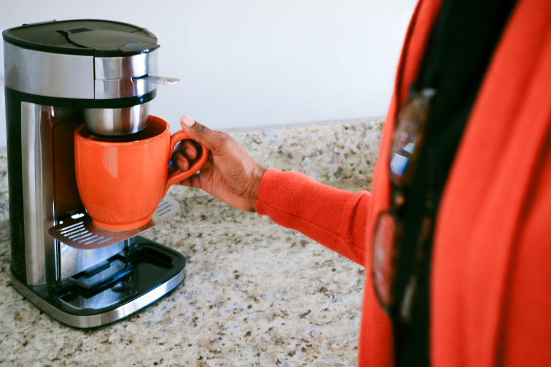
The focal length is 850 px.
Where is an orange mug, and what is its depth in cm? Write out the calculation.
Pixel: (127, 173)
Edges: (82, 200), (188, 136)
Span in pixels = sqrt((188 - 82)^2 + (200 - 136)^2) = 124 px
Actual span ≈ 11.5 cm
Distance from the camera = focal length * actual span / span in pixels = 850 * 11.5 / 124 = 78.8 cm
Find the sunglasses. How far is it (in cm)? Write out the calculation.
Pixel: (394, 214)
Edges: (392, 319), (414, 92)
Span in pixels = sqrt((414 - 392)^2 + (319 - 92)^2) = 228 px
Actual span ≈ 15.2 cm
Distance from the camera = focal length * actual span / span in pixels = 850 * 15.2 / 228 = 56.7 cm
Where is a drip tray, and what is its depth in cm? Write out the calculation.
Pixel: (109, 285)
Edges: (39, 308), (183, 263)
Span in pixels = sqrt((183 - 39)^2 + (308 - 263)^2) = 151 px
Actual span ≈ 15.5 cm
Distance from the camera = focal length * actual span / span in pixels = 850 * 15.5 / 151 = 87.3 cm
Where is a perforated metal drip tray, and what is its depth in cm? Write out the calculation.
Pixel: (101, 238)
Edges: (54, 238), (177, 211)
Span in pixels = sqrt((177 - 54)^2 + (238 - 211)^2) = 126 px
Actual span ≈ 12.3 cm
Distance from the camera = focal length * actual span / span in pixels = 850 * 12.3 / 126 = 83.0 cm
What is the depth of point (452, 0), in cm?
54.4
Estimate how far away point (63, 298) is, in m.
0.857
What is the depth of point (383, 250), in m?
0.587
